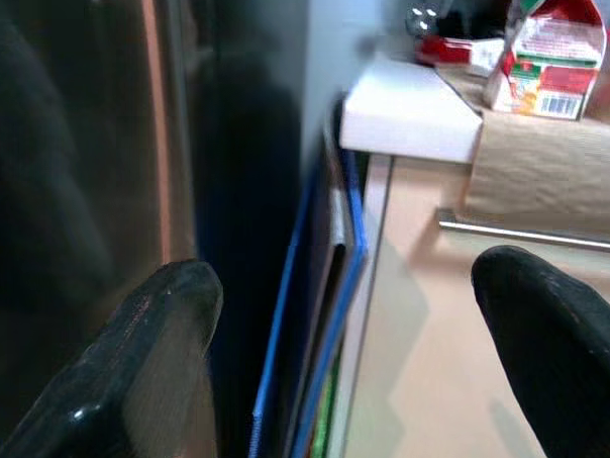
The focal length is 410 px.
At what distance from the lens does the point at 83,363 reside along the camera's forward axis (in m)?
0.063

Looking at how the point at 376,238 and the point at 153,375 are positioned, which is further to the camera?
the point at 376,238

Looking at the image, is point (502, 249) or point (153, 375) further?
point (502, 249)

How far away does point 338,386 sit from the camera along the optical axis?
1.605ft

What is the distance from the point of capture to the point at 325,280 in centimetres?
31.6

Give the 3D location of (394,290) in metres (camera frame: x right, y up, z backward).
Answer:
(0.094, -0.065, -0.430)

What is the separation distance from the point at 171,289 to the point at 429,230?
13.41 inches

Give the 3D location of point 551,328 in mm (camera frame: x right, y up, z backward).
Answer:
(43, -17, -71)

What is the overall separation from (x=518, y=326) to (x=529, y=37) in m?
0.299

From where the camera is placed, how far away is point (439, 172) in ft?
1.169

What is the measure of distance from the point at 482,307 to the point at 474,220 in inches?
11.02

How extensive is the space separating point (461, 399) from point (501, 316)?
47.3 centimetres

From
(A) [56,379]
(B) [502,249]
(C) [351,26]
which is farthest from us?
(C) [351,26]

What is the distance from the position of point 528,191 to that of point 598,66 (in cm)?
10.3

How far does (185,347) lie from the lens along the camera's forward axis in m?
0.078

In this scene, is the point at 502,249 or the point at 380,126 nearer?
the point at 502,249

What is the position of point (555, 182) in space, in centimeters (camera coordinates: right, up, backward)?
(20.3, 3.7, -32.6)

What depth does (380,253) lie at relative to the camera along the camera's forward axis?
40.1 cm

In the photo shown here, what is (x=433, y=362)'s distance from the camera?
47.7cm

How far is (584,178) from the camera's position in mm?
321

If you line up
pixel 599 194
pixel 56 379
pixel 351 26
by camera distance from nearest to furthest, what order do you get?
pixel 56 379 < pixel 599 194 < pixel 351 26

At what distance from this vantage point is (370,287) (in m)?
0.423
